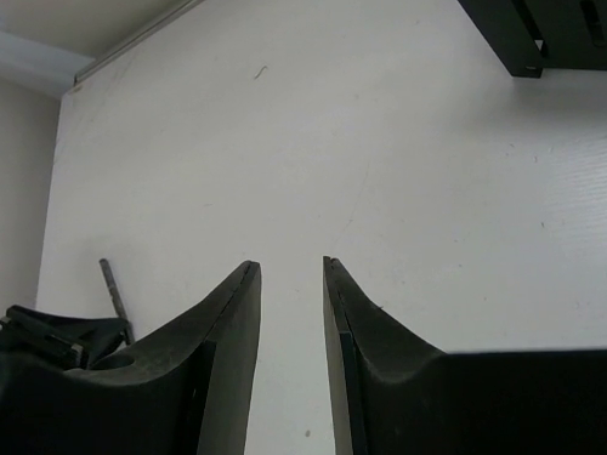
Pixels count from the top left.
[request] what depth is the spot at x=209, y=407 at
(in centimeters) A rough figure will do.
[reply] about 8cm
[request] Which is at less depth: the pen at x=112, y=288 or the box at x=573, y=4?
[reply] the box
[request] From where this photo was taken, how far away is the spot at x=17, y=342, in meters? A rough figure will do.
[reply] about 0.46m
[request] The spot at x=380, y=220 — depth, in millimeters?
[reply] about 380mm
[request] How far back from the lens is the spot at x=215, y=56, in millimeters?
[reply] about 556mm
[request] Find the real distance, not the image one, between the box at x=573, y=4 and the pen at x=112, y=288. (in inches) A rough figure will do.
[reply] about 22in
